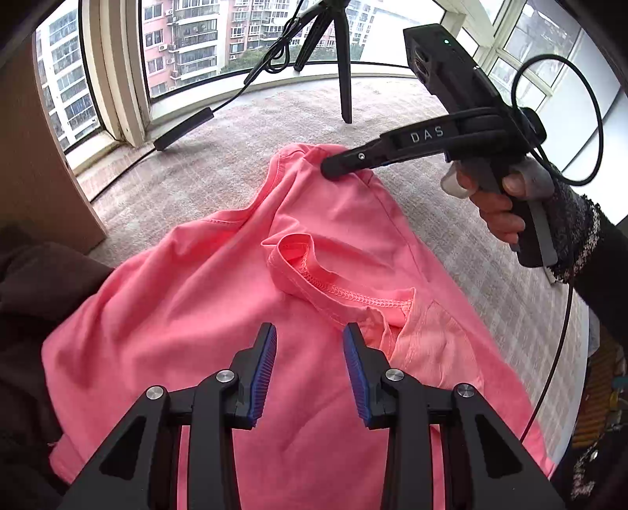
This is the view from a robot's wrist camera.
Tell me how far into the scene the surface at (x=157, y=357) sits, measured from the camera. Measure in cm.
about 12.0 centimetres
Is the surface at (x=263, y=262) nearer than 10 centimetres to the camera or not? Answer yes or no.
no
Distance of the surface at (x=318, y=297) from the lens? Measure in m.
about 0.148 metres
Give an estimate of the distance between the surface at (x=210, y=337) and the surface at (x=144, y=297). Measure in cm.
about 5.5 centimetres
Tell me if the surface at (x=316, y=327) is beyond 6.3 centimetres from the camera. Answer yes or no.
yes
